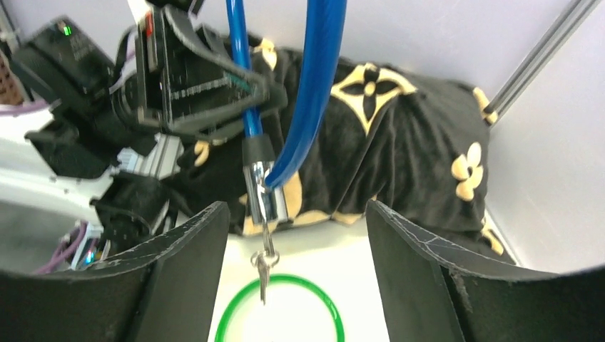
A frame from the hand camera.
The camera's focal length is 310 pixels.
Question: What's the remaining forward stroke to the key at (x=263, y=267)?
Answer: 0.7 centimeters

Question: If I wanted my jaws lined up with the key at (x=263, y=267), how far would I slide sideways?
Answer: left 2.6 centimeters

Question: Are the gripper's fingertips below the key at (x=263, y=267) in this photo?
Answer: no

